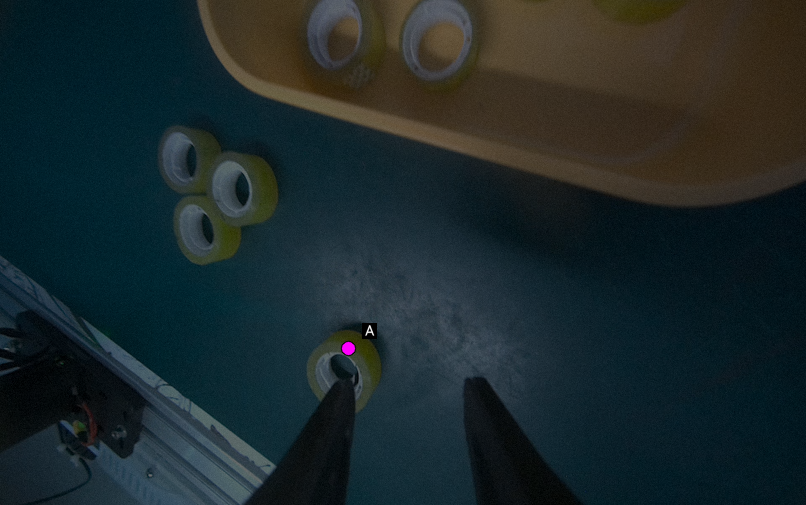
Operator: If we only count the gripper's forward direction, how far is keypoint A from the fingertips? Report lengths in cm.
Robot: approximately 7.7 centimetres
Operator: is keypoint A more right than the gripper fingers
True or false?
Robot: false
